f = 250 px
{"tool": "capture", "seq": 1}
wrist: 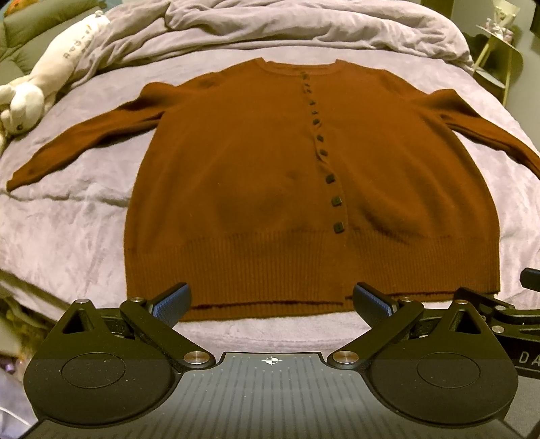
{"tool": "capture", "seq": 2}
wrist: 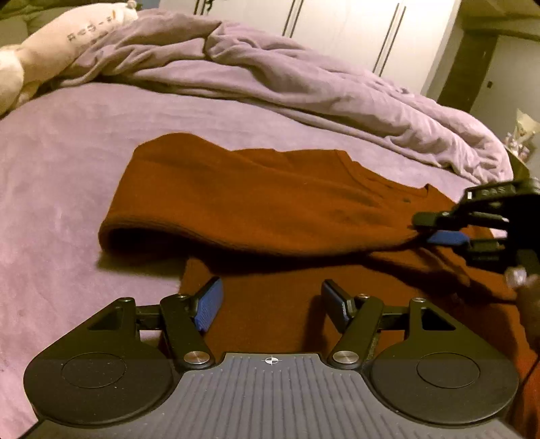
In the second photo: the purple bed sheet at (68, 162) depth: 213 mm
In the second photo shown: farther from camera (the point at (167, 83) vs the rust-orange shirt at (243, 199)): the point at (167, 83)
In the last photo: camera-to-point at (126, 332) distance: 65 mm
